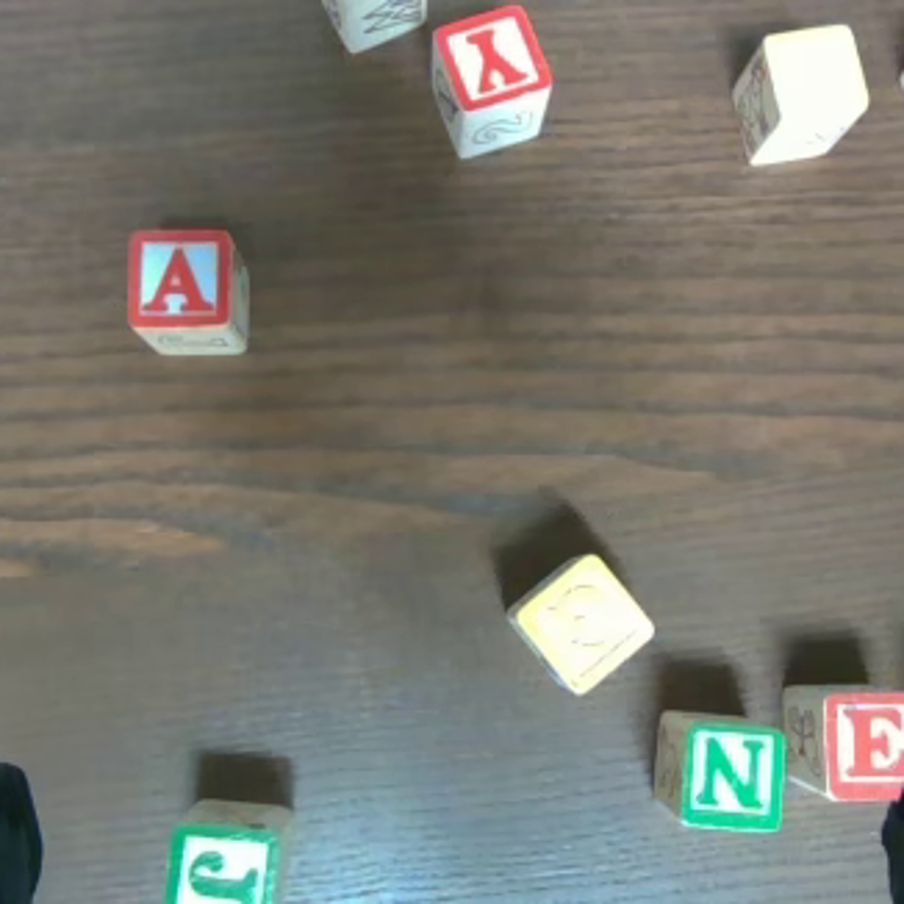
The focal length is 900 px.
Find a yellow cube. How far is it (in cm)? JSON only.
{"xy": [580, 622], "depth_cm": 26.0}
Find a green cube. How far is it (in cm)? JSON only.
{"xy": [722, 758], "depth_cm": 25.8}
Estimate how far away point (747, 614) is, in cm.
29.4
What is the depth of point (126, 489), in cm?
28.8
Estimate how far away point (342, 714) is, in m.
0.28
